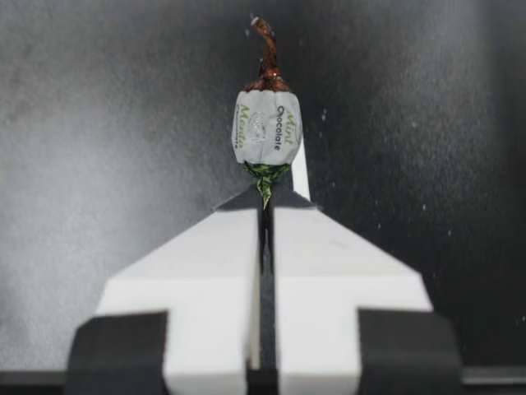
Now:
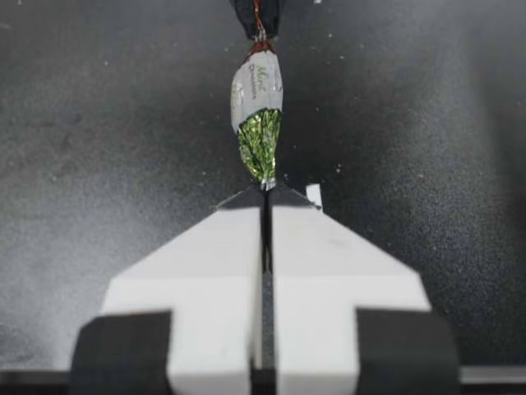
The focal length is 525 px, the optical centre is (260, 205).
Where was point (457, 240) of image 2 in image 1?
[449, 198]
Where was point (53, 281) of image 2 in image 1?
[14, 241]
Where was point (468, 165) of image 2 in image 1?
[466, 114]
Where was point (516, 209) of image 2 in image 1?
[514, 165]
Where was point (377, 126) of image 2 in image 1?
[368, 64]
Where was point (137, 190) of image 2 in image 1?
[100, 138]
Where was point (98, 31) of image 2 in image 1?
out of view
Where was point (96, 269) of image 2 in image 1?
[60, 228]
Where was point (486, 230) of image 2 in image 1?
[480, 188]
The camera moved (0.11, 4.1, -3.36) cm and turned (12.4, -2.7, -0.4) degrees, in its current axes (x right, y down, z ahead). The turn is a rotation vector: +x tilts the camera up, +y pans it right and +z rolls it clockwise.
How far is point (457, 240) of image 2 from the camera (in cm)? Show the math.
Same point in image 1: (449, 198)
Lens distortion: small
Corrected for the turn = (449, 198) rotated by (-12.4, 2.7, 0.4) degrees = (482, 316)
Parallax in y = 316 − 240 = 76 px
Pixels from centre = 316 − 205 = 111 px
Depth = (focal length × move down − pixels from centre × move ahead) ÷ parallax = (525 × 4.1 − 111 × (-3.36)) ÷ 76 = (2152.5 − (-372.96)) ÷ 76 = 2525.46 ÷ 76 = 33.2 cm
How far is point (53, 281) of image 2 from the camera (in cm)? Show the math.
Same point in image 1: (14, 241)
Lens distortion: small
Corrected for the turn = (14, 241) rotated by (-12.4, 2.7, 0.4) degrees = (34, 355)
Parallax in y = 355 − 281 = 74 px
Pixels from centre = 355 − 205 = 150 px
Depth = (focal length × move down − pixels from centre × move ahead) ÷ parallax = (525 × 4.1 − 150 × (-3.36)) ÷ 74 = (2152.5 − (-504)) ÷ 74 = 2656.5 ÷ 74 = 35.9 cm
